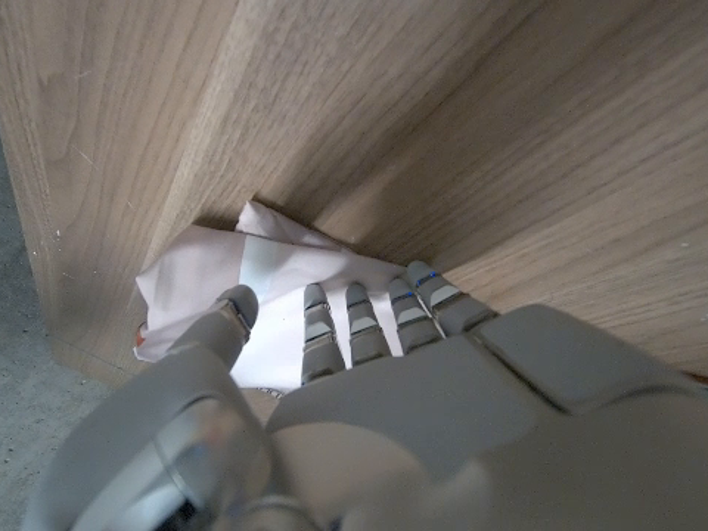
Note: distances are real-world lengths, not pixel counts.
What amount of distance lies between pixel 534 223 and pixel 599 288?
0.190 feet

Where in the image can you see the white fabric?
[273,328]

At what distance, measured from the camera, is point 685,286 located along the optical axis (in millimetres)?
181

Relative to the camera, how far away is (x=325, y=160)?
0.168 m

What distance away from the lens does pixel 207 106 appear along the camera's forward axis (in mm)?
158

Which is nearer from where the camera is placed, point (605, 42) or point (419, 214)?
point (605, 42)

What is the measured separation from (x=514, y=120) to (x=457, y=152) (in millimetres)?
23

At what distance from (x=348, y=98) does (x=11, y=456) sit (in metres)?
1.004

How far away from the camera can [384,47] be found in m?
0.128

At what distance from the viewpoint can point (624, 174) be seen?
14.7cm

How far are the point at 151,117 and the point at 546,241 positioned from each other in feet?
0.707

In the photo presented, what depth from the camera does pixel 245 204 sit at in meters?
0.198

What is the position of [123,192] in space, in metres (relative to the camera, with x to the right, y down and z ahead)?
(-0.164, -0.047, 0.216)

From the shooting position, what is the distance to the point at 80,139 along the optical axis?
0.618ft

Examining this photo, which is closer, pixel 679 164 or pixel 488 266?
pixel 679 164

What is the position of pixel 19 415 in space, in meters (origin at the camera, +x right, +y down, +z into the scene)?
(-0.765, 0.315, 0.662)

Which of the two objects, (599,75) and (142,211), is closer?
(599,75)

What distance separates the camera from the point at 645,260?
175 millimetres
